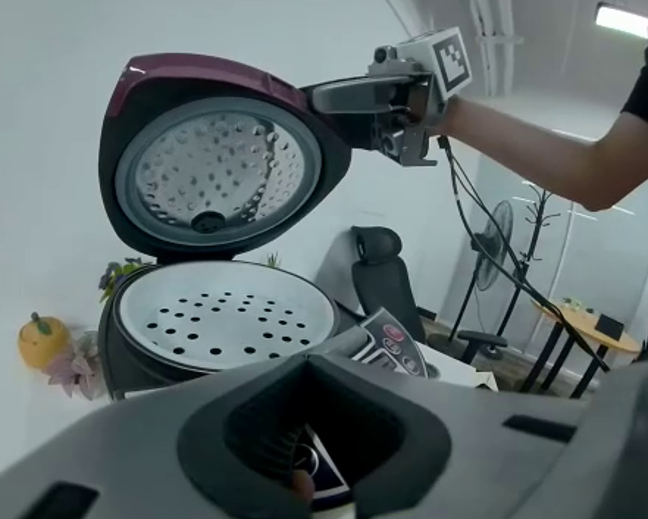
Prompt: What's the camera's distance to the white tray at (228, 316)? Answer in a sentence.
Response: The white tray at (228, 316) appears at a camera distance of 266 mm.

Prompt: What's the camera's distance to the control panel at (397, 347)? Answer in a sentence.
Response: The control panel at (397, 347) appears at a camera distance of 165 mm.

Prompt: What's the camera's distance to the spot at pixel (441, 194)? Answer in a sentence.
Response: The spot at pixel (441, 194) appears at a camera distance of 1953 mm.

